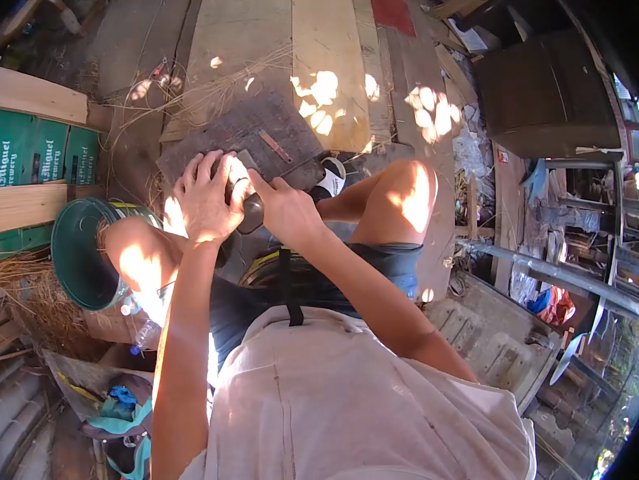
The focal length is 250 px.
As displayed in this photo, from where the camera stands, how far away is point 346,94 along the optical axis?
0.797 metres

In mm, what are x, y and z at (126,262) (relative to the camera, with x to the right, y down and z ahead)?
(-306, 30, 301)

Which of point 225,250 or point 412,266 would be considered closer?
point 412,266

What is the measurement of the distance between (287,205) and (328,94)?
65.8cm

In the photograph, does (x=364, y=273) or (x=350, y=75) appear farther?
(x=350, y=75)

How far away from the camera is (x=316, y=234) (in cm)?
34.5

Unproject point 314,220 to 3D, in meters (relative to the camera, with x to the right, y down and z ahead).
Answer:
(-0.007, -0.028, 0.350)

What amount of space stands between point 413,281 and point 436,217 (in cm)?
61.7

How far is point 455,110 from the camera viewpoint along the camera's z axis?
1.109 meters

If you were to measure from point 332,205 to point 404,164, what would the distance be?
0.902 ft

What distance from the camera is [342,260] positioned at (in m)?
0.338

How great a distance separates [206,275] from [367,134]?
73.9 cm

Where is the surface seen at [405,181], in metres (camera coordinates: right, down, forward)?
(0.151, -0.103, 0.403)

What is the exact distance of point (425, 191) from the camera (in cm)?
39.3

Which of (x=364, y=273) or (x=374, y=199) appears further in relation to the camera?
(x=374, y=199)

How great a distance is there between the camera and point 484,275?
4.139 feet

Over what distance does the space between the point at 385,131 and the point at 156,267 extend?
0.866 m

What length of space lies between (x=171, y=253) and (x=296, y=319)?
240 millimetres

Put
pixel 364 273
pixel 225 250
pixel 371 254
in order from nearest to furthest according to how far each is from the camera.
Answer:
pixel 364 273
pixel 371 254
pixel 225 250

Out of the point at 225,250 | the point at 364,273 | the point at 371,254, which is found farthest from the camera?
the point at 225,250

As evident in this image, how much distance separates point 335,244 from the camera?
0.346 metres

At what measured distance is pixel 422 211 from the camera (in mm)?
400

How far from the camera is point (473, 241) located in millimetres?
1152
